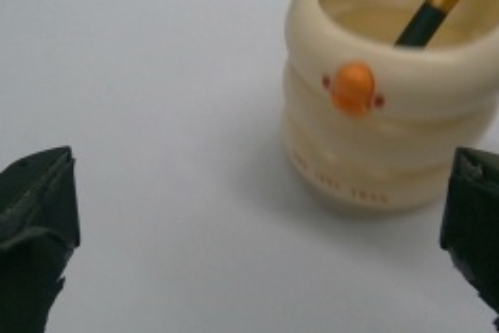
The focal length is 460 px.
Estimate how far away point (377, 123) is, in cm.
19.5
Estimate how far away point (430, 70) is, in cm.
17.5
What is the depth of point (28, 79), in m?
0.341
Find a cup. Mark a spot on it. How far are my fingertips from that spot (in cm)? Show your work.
Where the fingertips would meet: pixel (252, 177), depth ≈ 11.2 cm
Cup: pixel (403, 110), depth ≈ 18.2 cm
Forward = object depth - fingertip depth = 18.2 - 11.2 = 7.0 cm
Right of the fingertips ≈ 6.6 cm
Down from the fingertips ≈ -2.3 cm
Distance = sqrt(forward^2 + right^2 + down^2) = sqrt(7.0^2 + 6.6^2 + (-2.3)^2) = 9.9 cm
